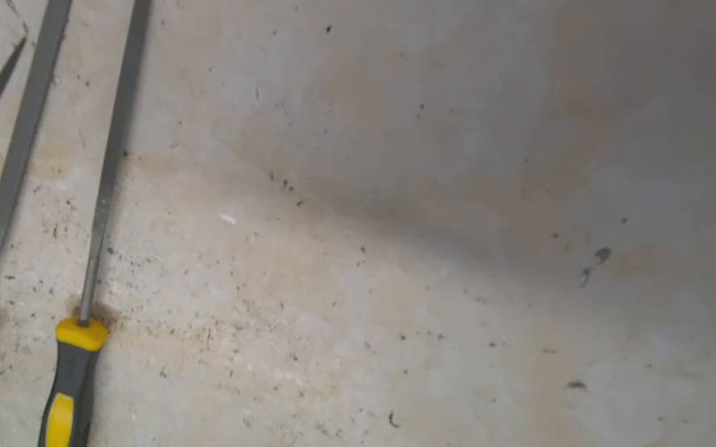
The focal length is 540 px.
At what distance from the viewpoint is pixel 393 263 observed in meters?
0.173

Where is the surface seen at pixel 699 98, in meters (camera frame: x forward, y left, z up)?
(0.166, -0.082, 0.031)

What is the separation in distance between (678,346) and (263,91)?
0.426 feet

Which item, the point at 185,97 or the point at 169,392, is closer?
the point at 185,97

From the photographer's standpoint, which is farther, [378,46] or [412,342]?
[412,342]

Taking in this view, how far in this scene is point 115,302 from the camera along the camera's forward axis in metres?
0.172

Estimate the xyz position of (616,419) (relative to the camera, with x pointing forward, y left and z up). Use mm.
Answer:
(187, -67, -50)

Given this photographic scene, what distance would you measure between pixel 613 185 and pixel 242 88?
4.05 inches

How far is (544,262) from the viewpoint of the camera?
0.573ft

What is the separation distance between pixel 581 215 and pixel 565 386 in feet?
0.154

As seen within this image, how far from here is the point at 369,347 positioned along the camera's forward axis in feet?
0.587

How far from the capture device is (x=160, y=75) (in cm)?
15.5

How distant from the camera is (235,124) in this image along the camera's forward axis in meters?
0.160

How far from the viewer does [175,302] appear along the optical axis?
17.3 centimetres

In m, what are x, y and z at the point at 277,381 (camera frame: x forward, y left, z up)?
(0.180, 0.028, -0.047)

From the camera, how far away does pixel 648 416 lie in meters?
0.187

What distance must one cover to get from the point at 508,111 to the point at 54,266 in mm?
148

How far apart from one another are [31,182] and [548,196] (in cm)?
15.7

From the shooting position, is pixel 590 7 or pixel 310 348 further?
pixel 310 348

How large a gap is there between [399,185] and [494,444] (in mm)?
79

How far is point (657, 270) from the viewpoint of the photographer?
0.177 meters
